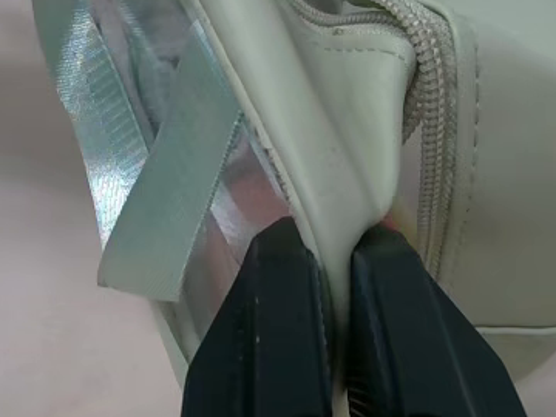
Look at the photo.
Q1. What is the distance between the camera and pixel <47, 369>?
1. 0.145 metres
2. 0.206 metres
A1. 2

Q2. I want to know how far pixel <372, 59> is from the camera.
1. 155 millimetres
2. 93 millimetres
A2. 2

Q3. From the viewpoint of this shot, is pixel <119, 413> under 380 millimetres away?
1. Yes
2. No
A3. 1

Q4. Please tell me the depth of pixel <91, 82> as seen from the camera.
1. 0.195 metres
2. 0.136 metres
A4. 1

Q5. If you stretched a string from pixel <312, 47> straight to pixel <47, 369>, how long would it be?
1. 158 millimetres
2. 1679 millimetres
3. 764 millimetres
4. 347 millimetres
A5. 1

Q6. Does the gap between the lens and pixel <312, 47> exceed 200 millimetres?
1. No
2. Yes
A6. 1

